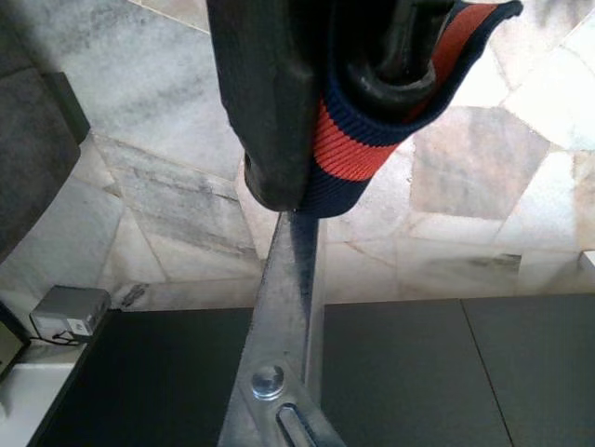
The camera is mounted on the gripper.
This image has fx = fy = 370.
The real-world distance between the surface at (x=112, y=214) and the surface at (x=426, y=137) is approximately 29 in.
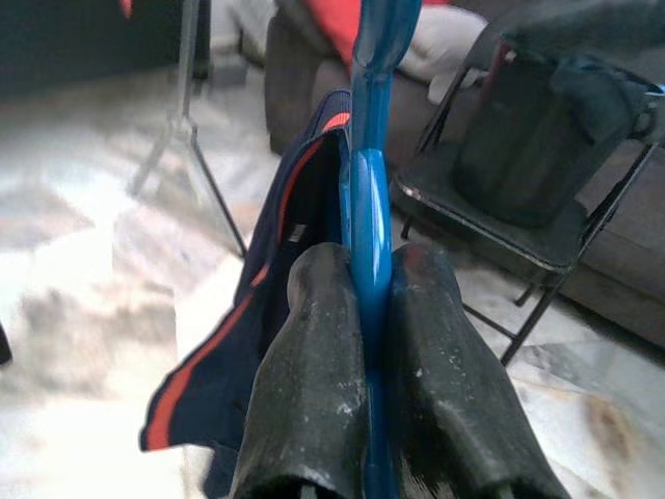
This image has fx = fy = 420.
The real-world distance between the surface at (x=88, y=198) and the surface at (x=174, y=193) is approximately 9 in.
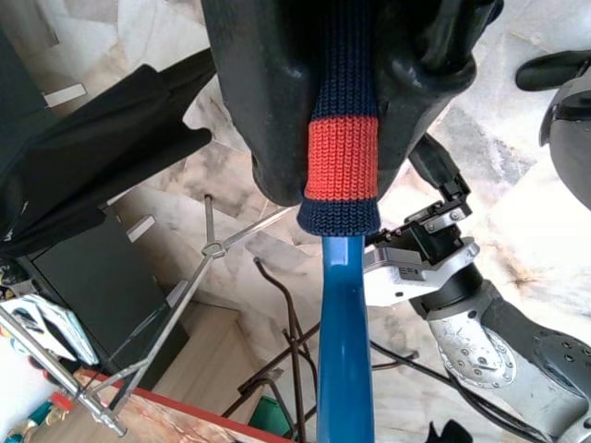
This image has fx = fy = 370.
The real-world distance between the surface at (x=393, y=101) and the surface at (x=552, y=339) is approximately 11 in.
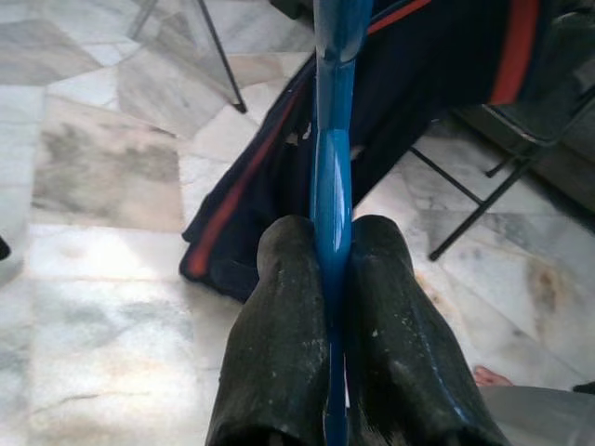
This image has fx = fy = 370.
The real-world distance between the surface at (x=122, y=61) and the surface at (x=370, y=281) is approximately 46 in.
